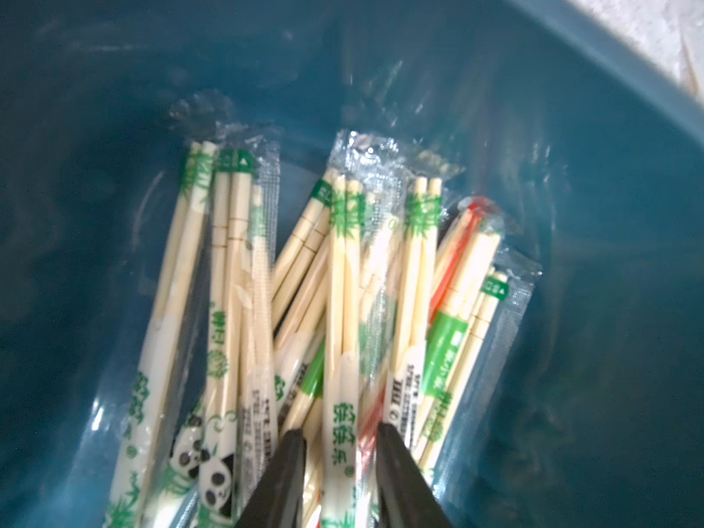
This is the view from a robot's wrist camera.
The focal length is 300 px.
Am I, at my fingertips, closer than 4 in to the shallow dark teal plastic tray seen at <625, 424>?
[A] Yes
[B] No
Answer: A
